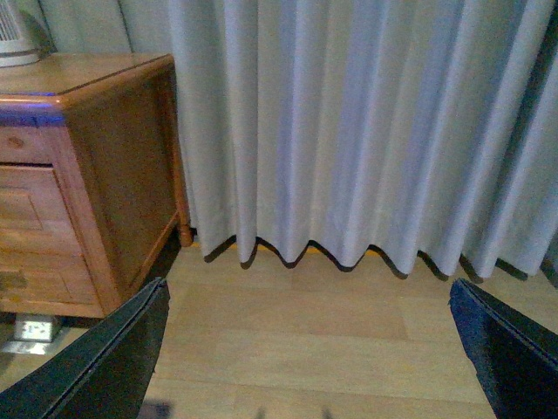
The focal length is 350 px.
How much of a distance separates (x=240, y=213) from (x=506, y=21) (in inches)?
26.09

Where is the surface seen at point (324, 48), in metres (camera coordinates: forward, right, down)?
(0.666, 0.088, -0.318)

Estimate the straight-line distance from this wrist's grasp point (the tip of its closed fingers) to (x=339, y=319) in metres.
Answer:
0.722

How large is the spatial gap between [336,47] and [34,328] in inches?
33.10

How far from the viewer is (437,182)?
2.553ft

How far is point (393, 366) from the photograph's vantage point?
26.68 inches

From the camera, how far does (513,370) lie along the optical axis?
7.7 centimetres

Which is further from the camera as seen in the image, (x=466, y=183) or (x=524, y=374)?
(x=466, y=183)

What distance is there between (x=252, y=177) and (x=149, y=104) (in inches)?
10.69

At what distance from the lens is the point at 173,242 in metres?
1.015

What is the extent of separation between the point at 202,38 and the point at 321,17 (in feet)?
0.780

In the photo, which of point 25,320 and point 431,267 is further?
point 431,267

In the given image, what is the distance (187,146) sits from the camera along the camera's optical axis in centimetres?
77.0

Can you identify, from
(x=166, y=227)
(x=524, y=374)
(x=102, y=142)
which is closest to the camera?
(x=524, y=374)

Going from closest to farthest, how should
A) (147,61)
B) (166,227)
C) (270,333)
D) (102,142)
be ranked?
(102,142)
(147,61)
(270,333)
(166,227)

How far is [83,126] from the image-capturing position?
48.0cm

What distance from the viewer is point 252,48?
683 mm

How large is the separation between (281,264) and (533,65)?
2.259 ft

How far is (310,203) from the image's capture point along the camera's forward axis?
34.03 inches

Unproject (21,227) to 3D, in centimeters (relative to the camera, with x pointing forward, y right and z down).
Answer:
(53.8, -40.3, 2.1)

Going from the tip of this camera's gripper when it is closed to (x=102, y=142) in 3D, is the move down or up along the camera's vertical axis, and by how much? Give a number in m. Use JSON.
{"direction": "up", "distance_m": 0.133}

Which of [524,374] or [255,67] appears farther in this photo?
[255,67]

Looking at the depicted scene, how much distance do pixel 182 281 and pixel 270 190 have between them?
0.320 metres

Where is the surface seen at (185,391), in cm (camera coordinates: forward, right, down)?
(63.5, -17.3, 32.7)

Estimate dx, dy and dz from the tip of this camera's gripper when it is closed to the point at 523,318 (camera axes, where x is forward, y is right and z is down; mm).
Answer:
(-19, 50, 2)

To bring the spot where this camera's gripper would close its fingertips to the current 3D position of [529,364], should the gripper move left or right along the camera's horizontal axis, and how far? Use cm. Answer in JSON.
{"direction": "right", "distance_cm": 4.5}

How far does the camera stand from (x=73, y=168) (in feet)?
1.575
